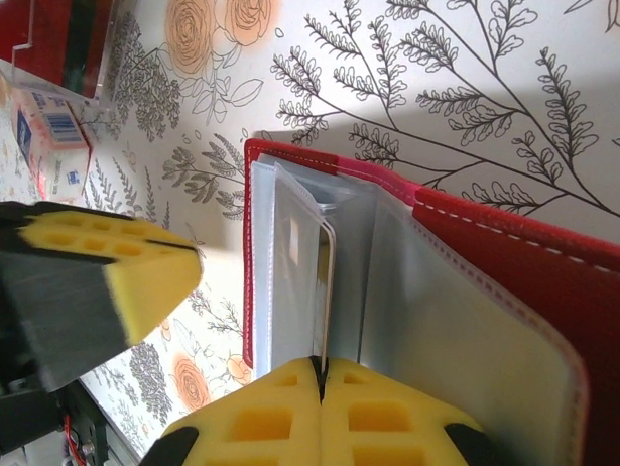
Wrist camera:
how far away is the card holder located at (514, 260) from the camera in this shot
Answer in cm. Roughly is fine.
6 cm
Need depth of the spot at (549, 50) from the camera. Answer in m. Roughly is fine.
0.09 m
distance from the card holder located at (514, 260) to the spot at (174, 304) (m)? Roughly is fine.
0.13 m
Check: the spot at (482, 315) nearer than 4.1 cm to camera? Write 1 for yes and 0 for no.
0
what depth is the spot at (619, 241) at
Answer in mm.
84 mm
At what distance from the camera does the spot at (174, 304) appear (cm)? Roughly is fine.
16 cm
